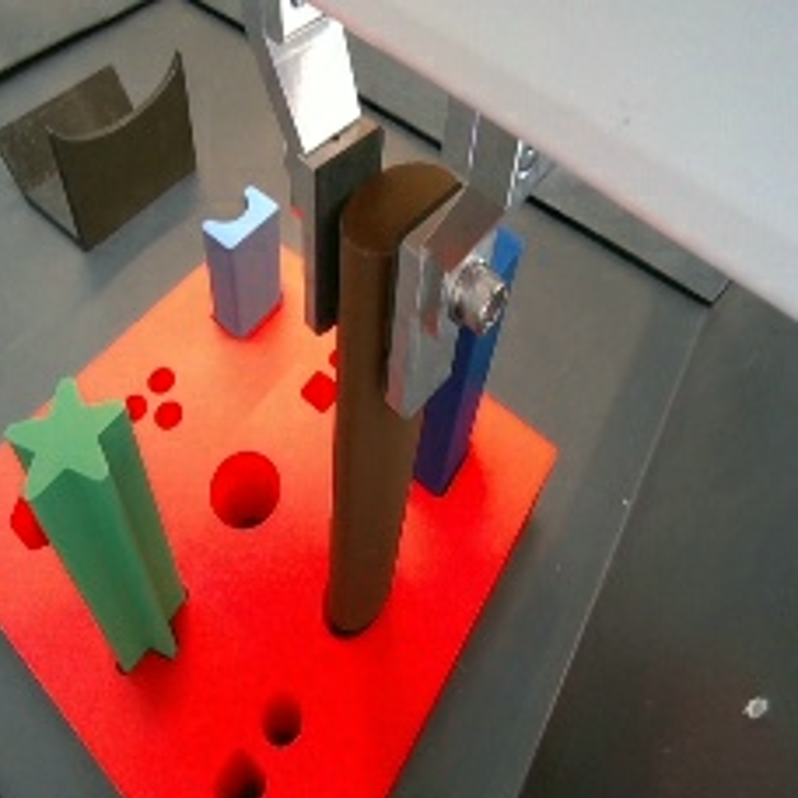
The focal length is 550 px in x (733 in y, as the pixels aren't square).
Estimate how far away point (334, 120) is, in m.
0.121
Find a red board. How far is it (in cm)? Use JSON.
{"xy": [260, 757], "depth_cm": 22.0}
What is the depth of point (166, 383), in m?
0.316
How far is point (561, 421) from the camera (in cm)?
37.0
